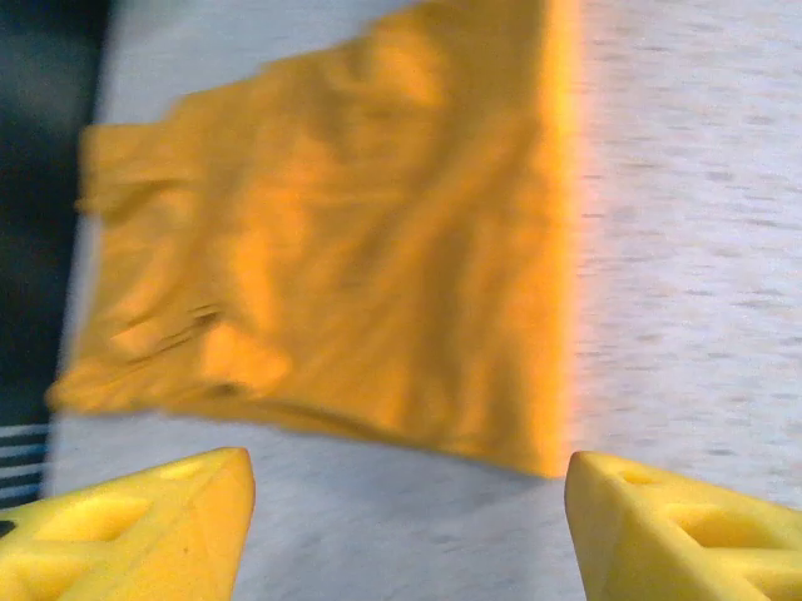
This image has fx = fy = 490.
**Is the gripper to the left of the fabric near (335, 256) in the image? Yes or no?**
no

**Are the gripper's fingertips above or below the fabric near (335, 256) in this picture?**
below

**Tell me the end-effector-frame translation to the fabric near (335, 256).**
left: 0.042 m, down: 0.032 m, forward: 0.192 m

